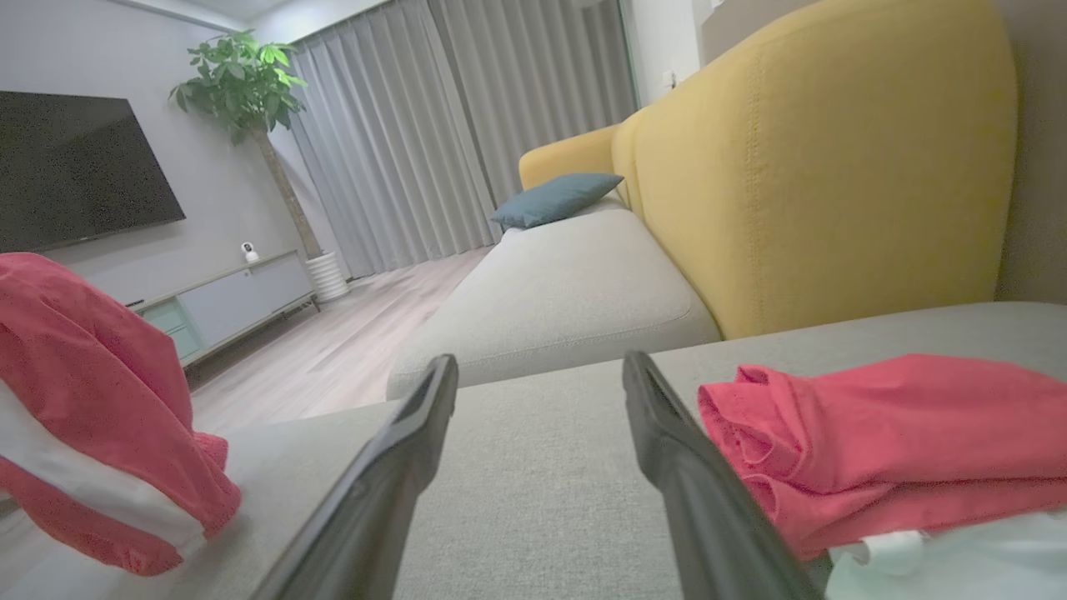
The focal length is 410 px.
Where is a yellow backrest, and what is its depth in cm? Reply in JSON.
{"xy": [824, 157], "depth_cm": 43.0}
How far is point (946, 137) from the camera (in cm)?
40.4
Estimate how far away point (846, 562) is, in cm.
17.7
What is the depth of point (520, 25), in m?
3.219
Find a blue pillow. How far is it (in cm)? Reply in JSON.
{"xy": [557, 198], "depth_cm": 168.0}
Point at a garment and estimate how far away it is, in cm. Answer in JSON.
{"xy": [112, 476], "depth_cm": 24.2}
